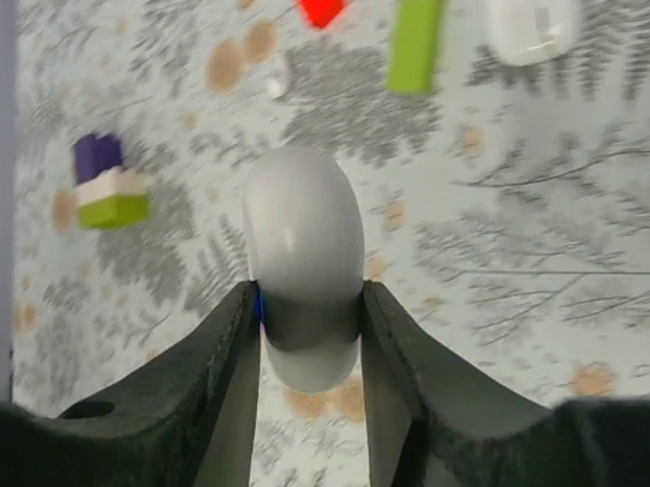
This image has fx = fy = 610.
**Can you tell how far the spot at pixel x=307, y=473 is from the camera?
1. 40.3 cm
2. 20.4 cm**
1. 40.3 cm

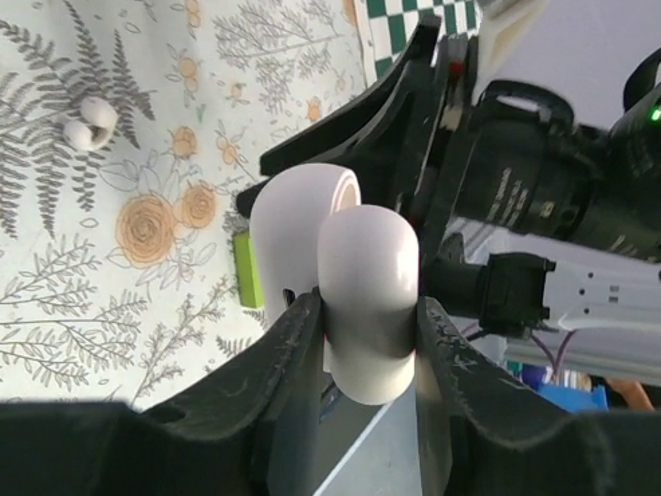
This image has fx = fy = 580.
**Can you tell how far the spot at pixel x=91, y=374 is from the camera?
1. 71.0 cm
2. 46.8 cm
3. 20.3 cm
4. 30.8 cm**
4. 30.8 cm

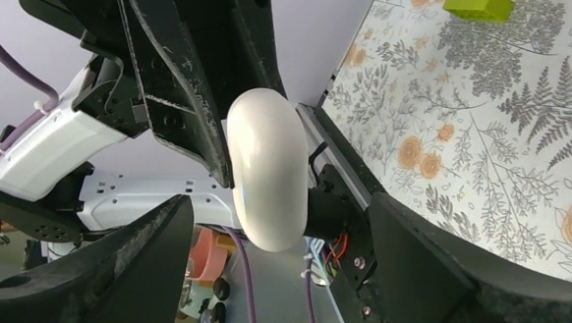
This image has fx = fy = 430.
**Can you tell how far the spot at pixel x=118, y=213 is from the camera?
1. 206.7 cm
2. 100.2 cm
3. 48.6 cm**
3. 48.6 cm

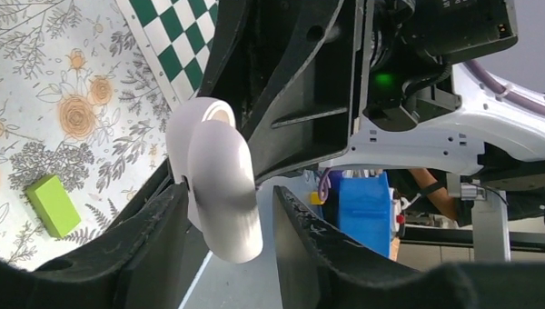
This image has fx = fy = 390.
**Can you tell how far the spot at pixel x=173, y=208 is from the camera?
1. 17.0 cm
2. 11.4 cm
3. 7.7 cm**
2. 11.4 cm

